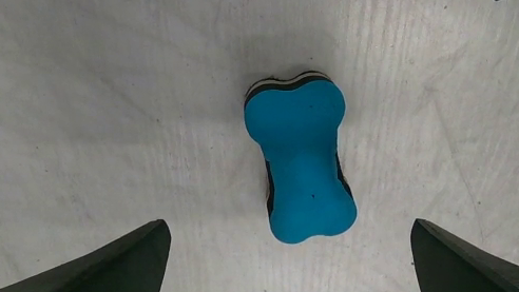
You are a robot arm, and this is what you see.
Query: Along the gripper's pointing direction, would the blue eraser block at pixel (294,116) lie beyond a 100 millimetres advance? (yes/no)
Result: no
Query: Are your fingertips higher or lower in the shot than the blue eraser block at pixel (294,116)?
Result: lower
